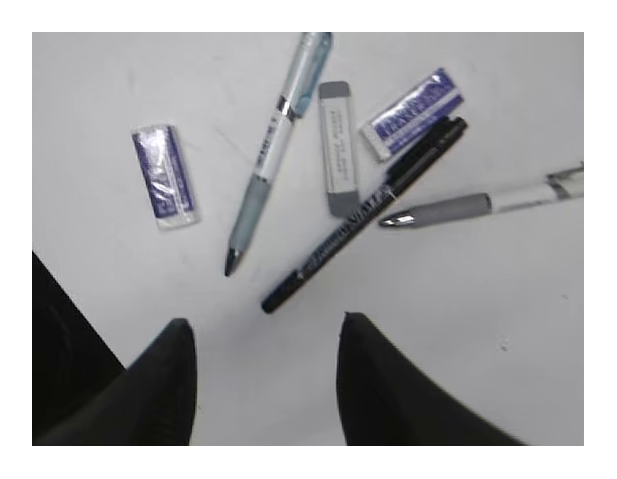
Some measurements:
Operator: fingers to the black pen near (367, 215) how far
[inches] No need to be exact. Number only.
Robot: 6
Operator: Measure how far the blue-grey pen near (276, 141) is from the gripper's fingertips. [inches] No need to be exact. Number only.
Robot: 6
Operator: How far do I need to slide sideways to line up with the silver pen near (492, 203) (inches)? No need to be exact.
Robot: right 5
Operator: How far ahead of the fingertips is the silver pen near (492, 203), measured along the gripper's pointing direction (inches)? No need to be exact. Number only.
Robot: 5
